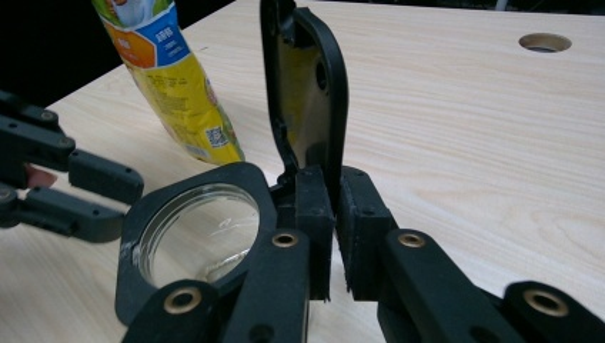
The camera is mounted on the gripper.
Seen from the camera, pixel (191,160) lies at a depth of 30.6 cm.
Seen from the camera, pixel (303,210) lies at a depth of 7.8 cm.
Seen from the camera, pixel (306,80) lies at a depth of 10.7 cm.
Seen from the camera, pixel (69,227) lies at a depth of 14.9 cm.
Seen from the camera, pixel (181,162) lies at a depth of 30.7 cm.
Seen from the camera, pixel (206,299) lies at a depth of 5.7 cm.
